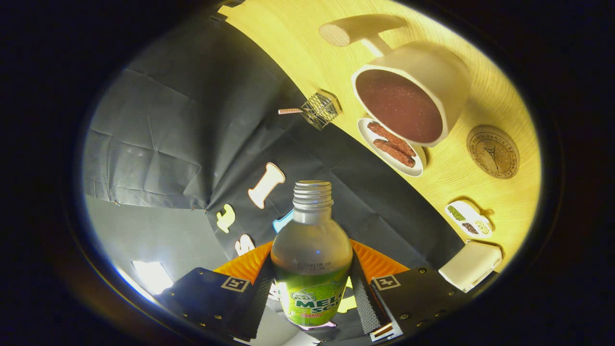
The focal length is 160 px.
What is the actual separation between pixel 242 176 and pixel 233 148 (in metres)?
0.223

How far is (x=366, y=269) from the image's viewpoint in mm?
84

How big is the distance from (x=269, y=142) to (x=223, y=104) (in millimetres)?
386

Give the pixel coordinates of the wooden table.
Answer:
(298, 53)

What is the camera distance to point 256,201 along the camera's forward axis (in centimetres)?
87.7

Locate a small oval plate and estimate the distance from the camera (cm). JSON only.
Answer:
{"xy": [391, 146], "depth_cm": 29.2}

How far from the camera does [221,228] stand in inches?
42.11

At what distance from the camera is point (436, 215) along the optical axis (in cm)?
42.3

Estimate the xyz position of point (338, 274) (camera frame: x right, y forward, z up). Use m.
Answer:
(0.018, 0.091, -0.077)

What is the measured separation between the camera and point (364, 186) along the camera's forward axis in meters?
0.583

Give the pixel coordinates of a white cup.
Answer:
(408, 91)

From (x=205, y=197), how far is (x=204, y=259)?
0.652 metres

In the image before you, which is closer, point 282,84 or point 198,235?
point 282,84

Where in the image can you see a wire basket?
[321,109]

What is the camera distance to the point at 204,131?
0.656 meters

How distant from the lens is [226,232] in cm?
102.1

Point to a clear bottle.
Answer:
(311, 250)

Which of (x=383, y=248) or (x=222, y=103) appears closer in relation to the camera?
(x=383, y=248)

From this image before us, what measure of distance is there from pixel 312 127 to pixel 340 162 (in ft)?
0.899

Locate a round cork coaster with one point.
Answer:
(492,151)

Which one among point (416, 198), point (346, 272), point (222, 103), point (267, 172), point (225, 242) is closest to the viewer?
point (346, 272)

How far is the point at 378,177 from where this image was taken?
562mm

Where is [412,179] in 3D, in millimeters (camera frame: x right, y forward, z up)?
(270, 365, -3)
